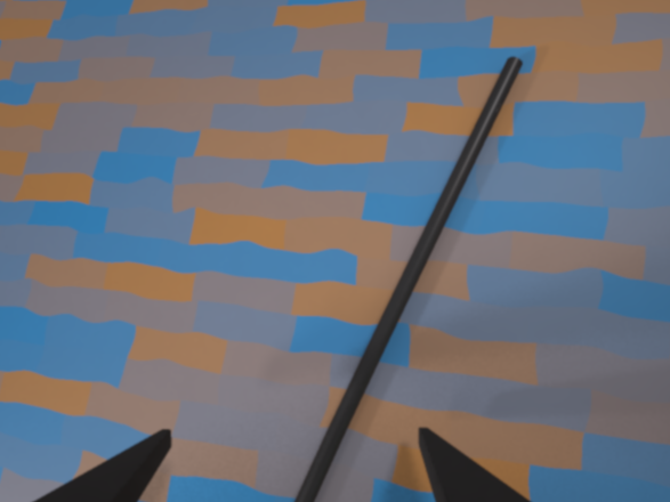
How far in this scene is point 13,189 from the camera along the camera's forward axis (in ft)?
0.711

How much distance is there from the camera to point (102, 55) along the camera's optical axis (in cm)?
22.5

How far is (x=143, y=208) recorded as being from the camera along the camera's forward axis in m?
0.197

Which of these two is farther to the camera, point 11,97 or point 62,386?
point 11,97

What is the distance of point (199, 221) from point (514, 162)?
0.132 m

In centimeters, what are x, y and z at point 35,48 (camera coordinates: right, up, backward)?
(-16.2, 11.0, -23.7)

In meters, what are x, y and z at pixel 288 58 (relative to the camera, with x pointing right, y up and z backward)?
(-0.021, 0.088, -0.198)

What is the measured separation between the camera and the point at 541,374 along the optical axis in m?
0.145

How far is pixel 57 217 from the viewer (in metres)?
0.206

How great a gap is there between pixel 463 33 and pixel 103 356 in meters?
0.205

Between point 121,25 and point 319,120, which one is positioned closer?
point 319,120

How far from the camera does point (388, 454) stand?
0.491 feet

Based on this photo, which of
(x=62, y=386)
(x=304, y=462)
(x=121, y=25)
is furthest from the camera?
(x=121, y=25)

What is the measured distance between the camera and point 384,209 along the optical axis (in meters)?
0.171

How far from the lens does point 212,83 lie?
0.671 feet

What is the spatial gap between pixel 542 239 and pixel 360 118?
0.088 m

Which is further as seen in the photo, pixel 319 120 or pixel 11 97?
pixel 11 97

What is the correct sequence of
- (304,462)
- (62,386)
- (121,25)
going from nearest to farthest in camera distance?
1. (304,462)
2. (62,386)
3. (121,25)

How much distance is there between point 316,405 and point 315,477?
0.94 inches

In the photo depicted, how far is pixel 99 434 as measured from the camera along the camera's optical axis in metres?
0.176

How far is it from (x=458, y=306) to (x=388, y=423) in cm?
4.9

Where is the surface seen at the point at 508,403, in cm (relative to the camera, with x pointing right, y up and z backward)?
(5.9, -5.2, -14.5)

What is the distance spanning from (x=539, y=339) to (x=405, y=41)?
0.133m
